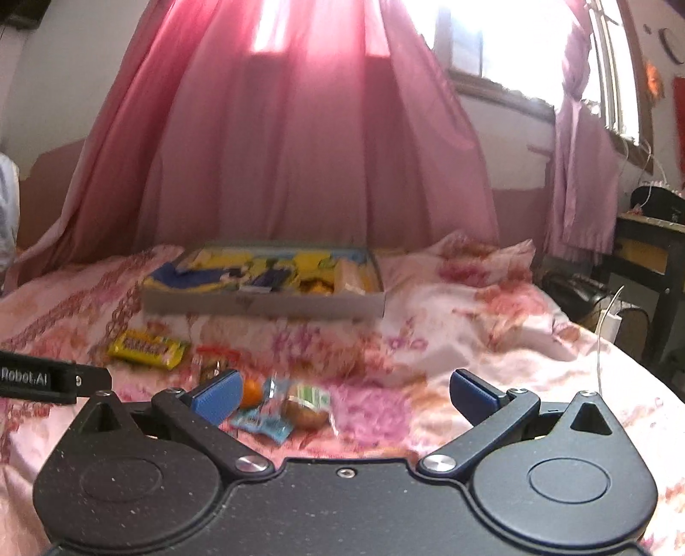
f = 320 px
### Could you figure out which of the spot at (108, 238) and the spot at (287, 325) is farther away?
The spot at (108, 238)

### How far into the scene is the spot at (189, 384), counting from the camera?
0.334 metres

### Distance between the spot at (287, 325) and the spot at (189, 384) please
0.148 metres

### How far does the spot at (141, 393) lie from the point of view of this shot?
0.305 metres

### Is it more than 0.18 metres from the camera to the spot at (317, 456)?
Yes

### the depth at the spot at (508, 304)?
0.502 metres

